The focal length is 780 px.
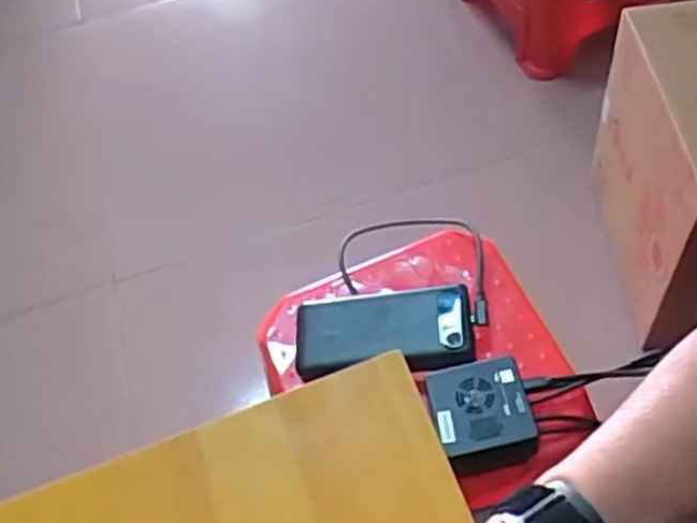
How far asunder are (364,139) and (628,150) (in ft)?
1.41

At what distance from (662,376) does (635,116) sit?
0.50 metres

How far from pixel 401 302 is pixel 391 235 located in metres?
0.10

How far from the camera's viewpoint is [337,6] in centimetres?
115.7

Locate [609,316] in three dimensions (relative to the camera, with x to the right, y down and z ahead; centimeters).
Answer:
(34.9, 7.2, 103.3)

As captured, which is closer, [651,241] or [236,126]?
[651,241]

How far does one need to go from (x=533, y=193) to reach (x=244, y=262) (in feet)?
1.35

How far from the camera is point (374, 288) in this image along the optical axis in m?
0.75

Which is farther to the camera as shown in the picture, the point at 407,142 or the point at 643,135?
the point at 407,142

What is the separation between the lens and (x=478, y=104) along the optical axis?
1.15 meters

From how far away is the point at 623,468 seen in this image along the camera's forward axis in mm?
363

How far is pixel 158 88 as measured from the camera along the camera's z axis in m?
1.13

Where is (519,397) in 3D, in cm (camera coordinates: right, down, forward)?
(13.4, 10.5, 61.3)

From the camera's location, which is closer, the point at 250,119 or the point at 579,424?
the point at 579,424

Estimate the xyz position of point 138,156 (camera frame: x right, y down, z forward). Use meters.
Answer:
(-0.310, -0.158, 1.165)

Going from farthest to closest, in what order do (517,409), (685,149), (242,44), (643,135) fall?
(242,44) → (643,135) → (685,149) → (517,409)

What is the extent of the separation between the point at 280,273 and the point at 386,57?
1.195 ft

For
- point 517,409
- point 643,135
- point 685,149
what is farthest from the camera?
point 643,135

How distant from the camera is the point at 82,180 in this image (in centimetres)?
119.4

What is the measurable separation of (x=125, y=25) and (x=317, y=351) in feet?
2.25

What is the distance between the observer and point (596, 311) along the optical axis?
103.8 cm

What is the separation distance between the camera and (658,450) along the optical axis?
0.36m

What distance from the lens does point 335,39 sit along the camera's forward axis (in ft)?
3.77
